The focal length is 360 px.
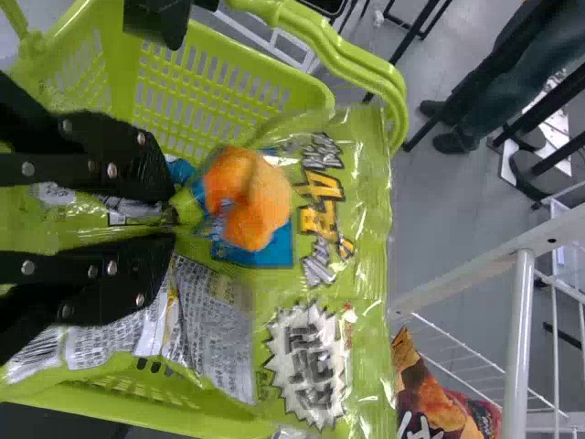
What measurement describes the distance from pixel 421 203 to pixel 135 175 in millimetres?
1803

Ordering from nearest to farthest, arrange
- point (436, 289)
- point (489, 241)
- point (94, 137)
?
point (94, 137), point (436, 289), point (489, 241)

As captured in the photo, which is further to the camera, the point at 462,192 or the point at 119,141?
the point at 462,192

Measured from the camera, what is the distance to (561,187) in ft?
6.895

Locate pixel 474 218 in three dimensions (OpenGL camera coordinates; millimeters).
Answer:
(917, -4, -1846)

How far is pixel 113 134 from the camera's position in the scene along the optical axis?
5.08 inches

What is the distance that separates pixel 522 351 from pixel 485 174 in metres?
2.082

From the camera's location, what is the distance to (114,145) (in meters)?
0.129

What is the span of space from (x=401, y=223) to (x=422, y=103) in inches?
32.24

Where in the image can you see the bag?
(352, 229)

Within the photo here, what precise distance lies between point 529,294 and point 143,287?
0.247 meters

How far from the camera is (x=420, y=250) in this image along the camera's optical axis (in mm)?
1656

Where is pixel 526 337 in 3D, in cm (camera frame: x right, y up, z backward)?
(14.7, -7.7, -22.8)

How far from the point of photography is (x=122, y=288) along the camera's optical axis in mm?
131

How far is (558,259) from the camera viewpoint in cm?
169.8

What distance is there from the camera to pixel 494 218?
1.889m

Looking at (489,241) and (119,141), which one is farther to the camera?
(489,241)

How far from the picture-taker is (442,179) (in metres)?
1.931
